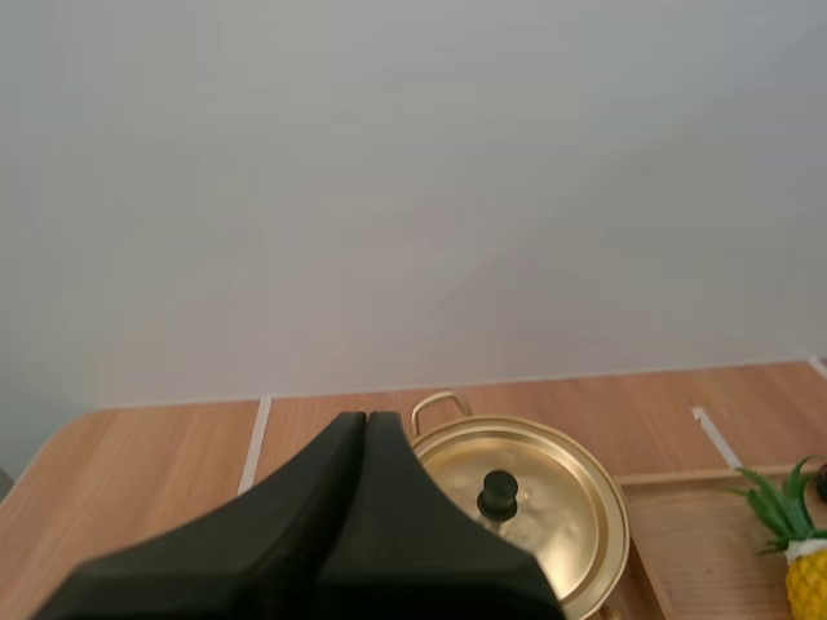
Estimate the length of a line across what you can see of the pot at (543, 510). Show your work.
Actual size ≈ 15.7 cm
Edge pixels: (462, 418), (620, 576)
Apparent size = √((620 - 462)² + (576 - 418)²) = 223 px
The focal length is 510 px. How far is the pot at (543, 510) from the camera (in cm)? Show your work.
Distance from the camera = focal length × actual size / apparent size = 510 × 15.7 / 223 = 35.9 cm
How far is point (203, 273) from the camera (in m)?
0.451
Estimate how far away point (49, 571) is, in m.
0.393
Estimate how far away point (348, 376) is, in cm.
53.5
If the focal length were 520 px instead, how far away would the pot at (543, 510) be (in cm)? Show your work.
Distance from the camera = focal length × actual size / apparent size = 520 × 15.7 / 223 = 36.6 cm
